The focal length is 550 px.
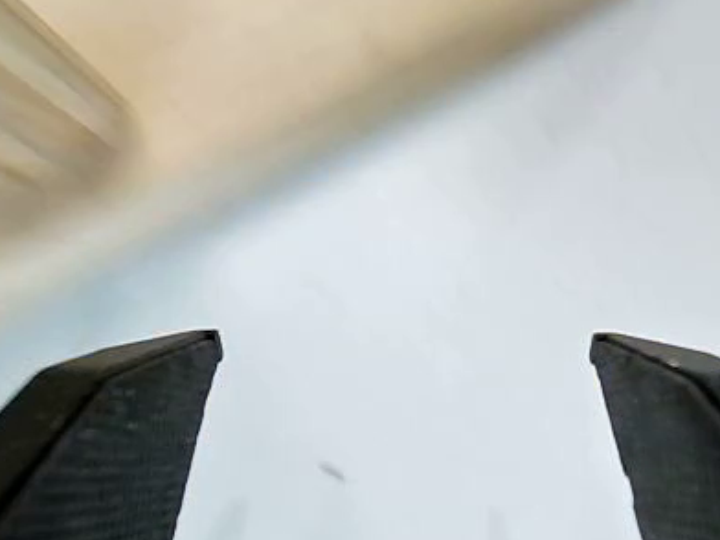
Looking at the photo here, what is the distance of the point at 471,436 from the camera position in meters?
0.160

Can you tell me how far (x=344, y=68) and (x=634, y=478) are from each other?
0.534 ft

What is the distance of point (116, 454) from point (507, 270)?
0.135m

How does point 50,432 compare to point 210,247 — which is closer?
point 50,432

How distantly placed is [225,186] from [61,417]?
0.140 meters

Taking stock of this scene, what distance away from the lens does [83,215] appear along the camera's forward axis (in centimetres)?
18.7

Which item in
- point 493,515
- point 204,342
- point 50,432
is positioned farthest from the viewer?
point 493,515

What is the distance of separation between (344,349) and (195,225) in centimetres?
6.8

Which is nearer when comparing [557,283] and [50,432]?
[50,432]

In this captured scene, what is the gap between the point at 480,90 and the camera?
20.5cm

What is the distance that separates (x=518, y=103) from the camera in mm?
200

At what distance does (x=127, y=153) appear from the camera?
0.194 m

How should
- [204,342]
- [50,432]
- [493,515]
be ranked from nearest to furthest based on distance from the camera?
[50,432]
[204,342]
[493,515]

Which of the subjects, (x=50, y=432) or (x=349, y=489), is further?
(x=349, y=489)

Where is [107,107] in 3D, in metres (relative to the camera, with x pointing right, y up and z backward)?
(-0.083, 0.053, -0.195)

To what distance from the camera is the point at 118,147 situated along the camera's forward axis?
0.195m

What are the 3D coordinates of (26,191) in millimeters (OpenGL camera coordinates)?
(-107, 25, -190)

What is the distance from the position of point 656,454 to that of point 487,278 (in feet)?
0.348

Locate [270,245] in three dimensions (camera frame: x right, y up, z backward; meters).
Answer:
(-0.030, 0.008, -0.189)

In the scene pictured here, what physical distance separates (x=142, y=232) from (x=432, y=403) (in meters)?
0.110

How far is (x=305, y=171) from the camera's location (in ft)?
0.648

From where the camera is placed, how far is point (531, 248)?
0.592 ft

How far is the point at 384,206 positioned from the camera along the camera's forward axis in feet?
0.629
